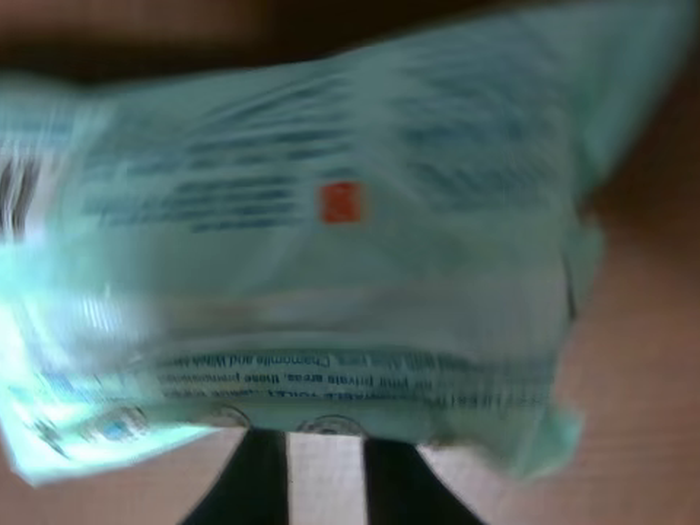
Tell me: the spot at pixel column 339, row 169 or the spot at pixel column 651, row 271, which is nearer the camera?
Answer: the spot at pixel column 339, row 169
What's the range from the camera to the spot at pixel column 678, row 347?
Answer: 10.6 cm
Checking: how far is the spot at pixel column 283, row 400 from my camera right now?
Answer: 8.4 cm
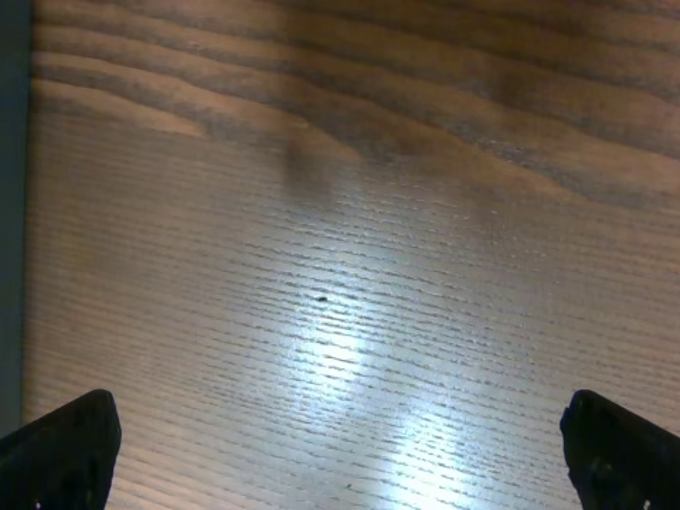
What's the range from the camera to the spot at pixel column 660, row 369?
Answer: 16.8 cm
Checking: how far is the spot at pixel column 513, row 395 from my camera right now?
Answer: 17.9 cm
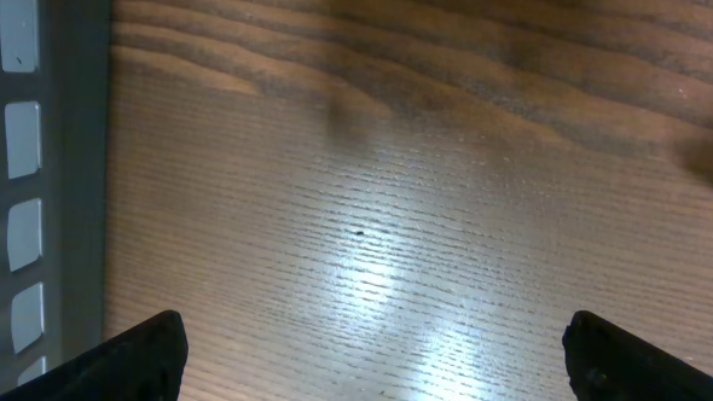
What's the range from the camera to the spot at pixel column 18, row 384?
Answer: 17.7 cm
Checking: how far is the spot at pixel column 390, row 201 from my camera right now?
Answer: 17.5 cm
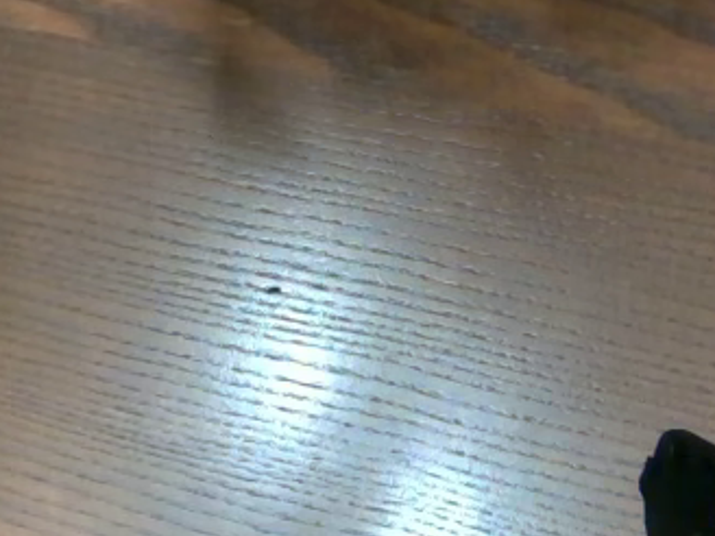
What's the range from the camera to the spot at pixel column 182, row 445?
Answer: 19.5 cm
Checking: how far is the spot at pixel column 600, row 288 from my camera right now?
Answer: 17.5 cm
